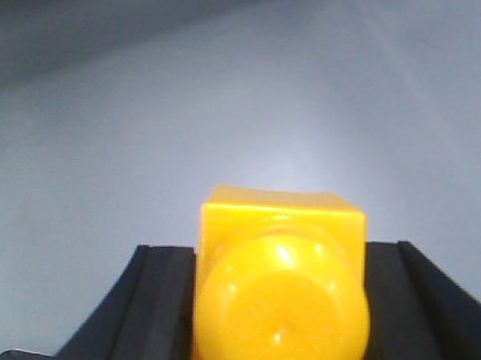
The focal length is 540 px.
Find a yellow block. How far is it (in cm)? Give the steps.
Position in the image: (281, 321)
Opposite edges: (195, 302), (367, 310)
Size in the image = sqrt((367 - 195)^2 + (310 - 302)^2) = 172 px
Actual size: about 3.0 cm
Distance = focal length * actual size / size in the image = 540 * 3.0 / 172 = 9.4 cm
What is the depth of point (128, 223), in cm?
116.2
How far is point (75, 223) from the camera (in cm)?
116.0
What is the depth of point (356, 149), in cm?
126.2
